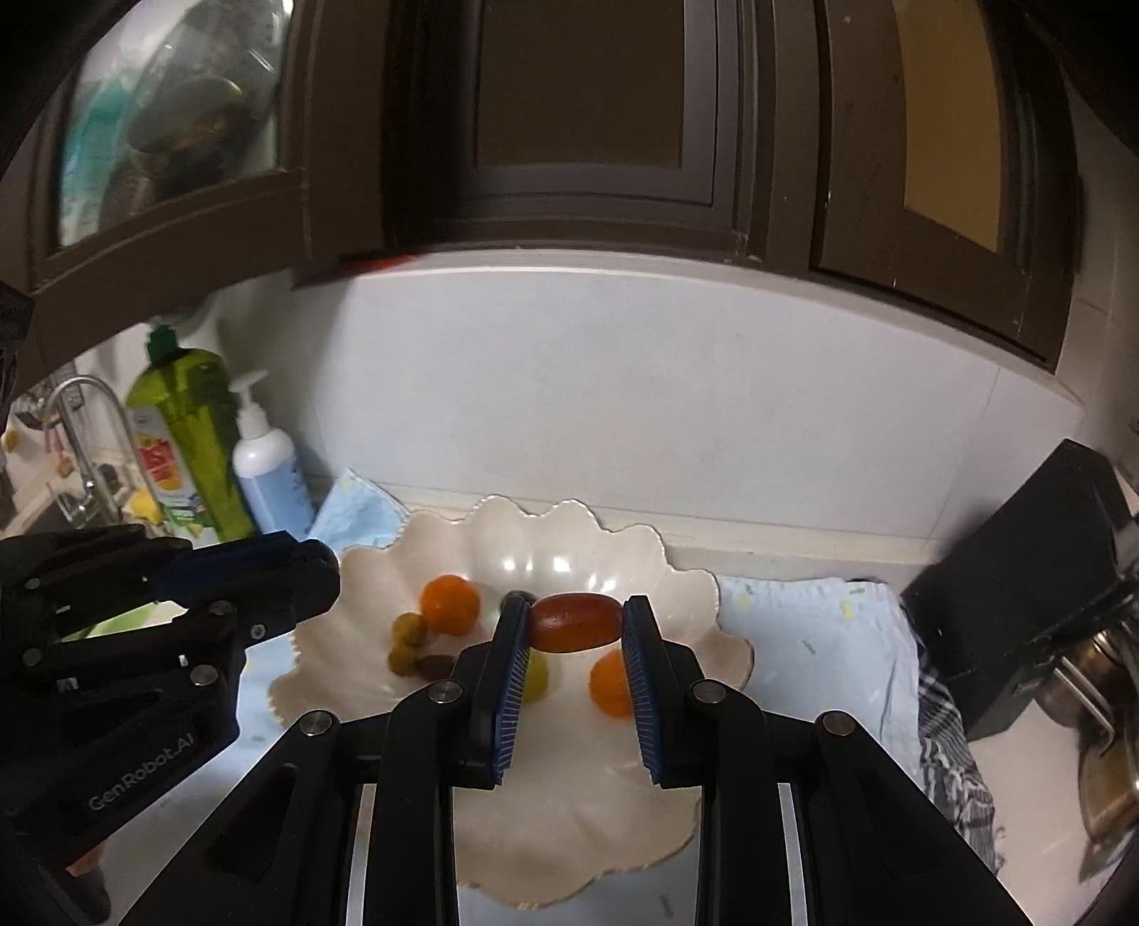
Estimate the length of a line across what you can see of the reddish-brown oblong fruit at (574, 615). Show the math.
Real size ≈ 1.7 cm
Edges: (574, 592), (574, 652)
Size in the image = 652 − 592 = 60 px
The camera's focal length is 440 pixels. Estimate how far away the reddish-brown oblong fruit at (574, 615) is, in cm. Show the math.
Depth = focal length × real size ÷ size in the image = 440 × 1.7 ÷ 60 = 12.5 cm
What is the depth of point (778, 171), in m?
0.245
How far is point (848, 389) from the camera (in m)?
0.270
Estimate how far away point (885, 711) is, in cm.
24.0
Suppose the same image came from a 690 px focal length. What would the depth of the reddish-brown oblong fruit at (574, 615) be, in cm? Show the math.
Depth = focal length × real size ÷ size in the image = 690 × 1.7 ÷ 60 = 19.6 cm
